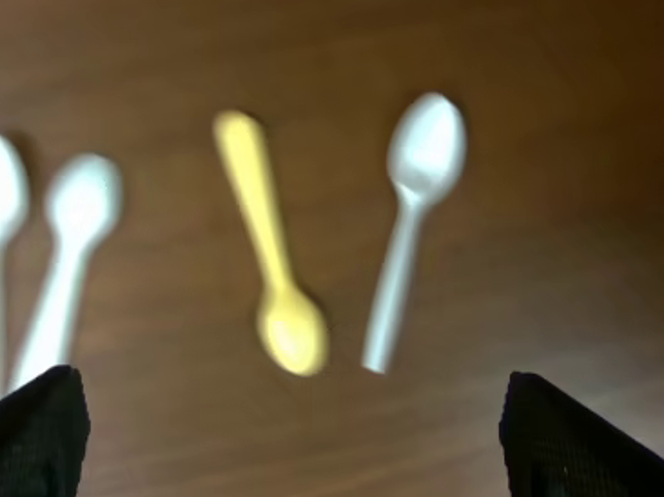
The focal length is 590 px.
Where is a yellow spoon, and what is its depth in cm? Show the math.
Position in the image: (291, 325)
Edges: (222, 113), (306, 373)
Size in the image = √((306 − 222)² + (373 − 113)²) = 273 px
Real size ≈ 16.4 cm
Distance = focal length × real size / size in the image = 590 × 16.4 / 273 = 35.4 cm
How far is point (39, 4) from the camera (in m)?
0.349
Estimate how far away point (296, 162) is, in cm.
35.8
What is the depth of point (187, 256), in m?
0.353
